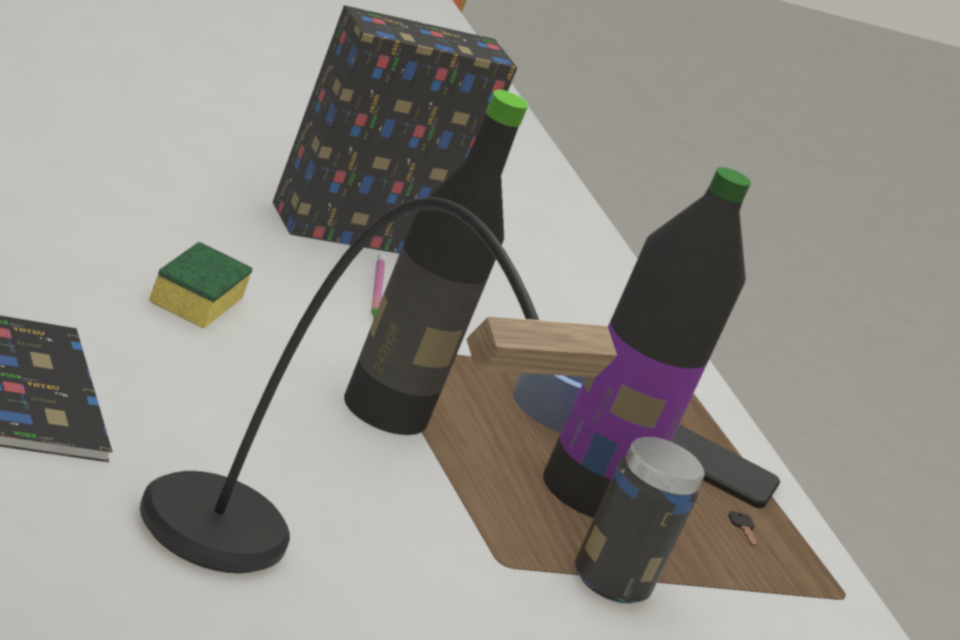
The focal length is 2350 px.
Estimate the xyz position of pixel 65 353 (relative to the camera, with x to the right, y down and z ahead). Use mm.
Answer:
(-330, 27, 1869)

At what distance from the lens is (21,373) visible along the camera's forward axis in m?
1.82

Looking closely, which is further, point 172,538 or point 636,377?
point 636,377

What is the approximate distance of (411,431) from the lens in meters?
1.98

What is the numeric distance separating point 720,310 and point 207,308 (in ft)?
1.45

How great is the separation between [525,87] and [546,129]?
0.795ft

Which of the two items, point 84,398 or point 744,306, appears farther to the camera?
point 744,306

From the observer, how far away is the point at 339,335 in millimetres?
2096

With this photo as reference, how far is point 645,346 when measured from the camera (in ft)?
6.24

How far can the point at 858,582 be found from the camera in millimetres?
2042

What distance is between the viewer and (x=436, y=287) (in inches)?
75.18

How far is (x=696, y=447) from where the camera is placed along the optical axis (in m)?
2.14

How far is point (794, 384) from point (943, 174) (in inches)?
70.60

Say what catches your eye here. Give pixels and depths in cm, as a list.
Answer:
- pen (378,283): 220.0 cm
- jar (639,520): 182.1 cm

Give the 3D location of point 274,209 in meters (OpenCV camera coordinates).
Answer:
(-0.200, -0.107, 2.282)

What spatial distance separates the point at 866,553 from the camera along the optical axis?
4175 millimetres

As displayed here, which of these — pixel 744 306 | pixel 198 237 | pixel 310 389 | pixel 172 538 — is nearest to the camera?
pixel 172 538

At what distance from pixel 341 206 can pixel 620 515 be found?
548 mm
